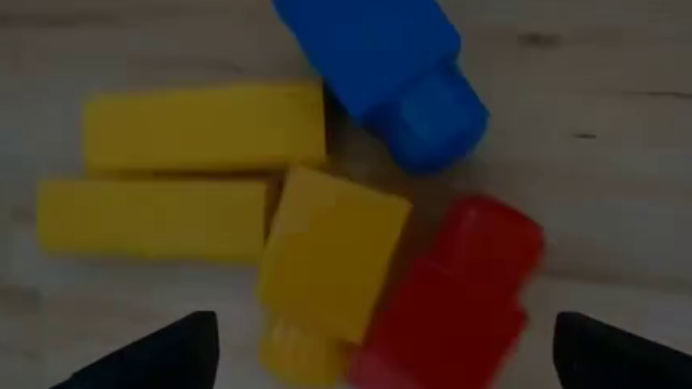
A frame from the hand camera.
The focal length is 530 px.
If the gripper ignored the item closer to the image's bottom edge, which of the blue brick at pixel (375, 52) or the yellow brick at pixel (328, 264) would it pick?
The blue brick
Suppose the red brick at pixel (448, 313) stays put and the yellow brick at pixel (328, 264) gets nudged away from it. Seen from the camera, does the yellow brick at pixel (328, 264) slide left or right?
Left
